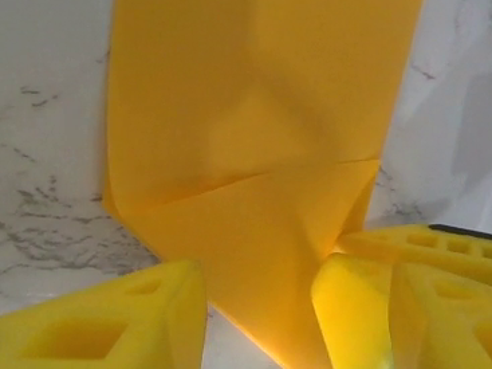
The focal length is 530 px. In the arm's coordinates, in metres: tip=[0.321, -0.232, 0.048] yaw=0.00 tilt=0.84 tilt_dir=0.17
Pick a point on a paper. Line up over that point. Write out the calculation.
Paper: pixel (268, 7)
Spot straight below the gripper: (179, 214)
Gap right in the picture ≈ 0.030 m
Gap up in the picture ≈ 0.042 m
Picture right, in the arm's axes = (cos(yaw), sin(yaw)) = (cos(0.00), sin(0.00)) = (1.000, 0.000)
Picture up, in the arm's axes = (-sin(yaw), cos(yaw)) = (0.000, 1.000)
Move = gap right * picture right + gap up * picture up = 0.030 * (1.000, 0.000) + 0.042 * (0.000, 1.000) = (0.030, 0.042) m
Target = tip + move = (0.321, -0.232) + (0.030, 0.042) = (0.351, -0.190) m
Length of the move = sqrt(0.030^2 + 0.042^2) = 0.052 m
Lined up before the move (within 0.02 m)? 0.052 >= 0.02, so no
